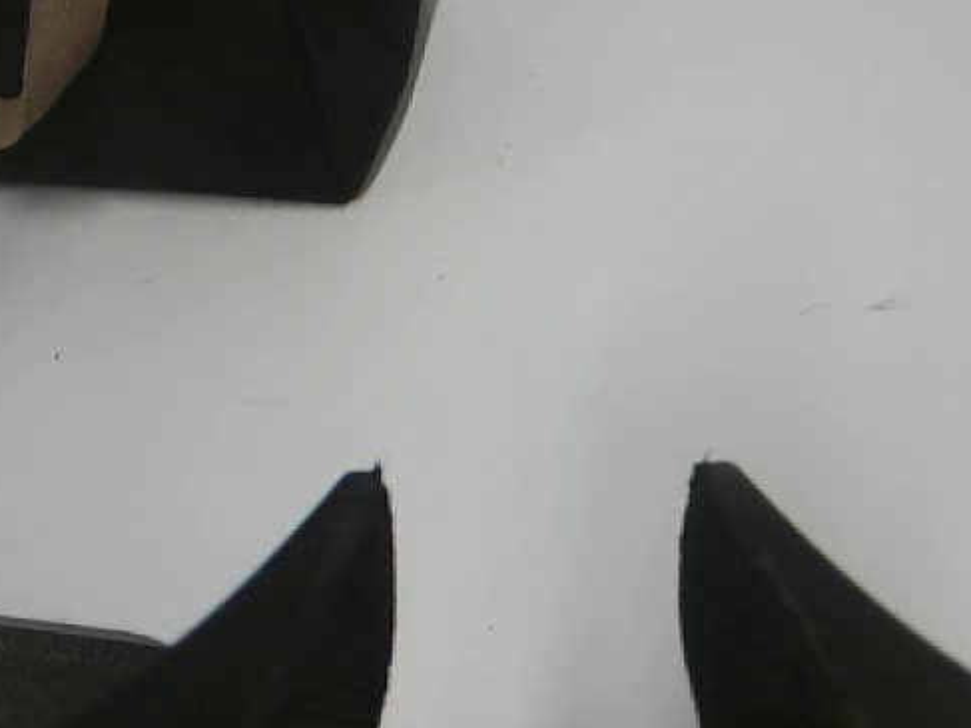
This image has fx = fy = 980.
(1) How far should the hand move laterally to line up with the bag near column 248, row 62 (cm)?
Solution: left by 10.0 cm
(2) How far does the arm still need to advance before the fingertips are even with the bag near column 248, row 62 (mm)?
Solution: roughly 268 mm
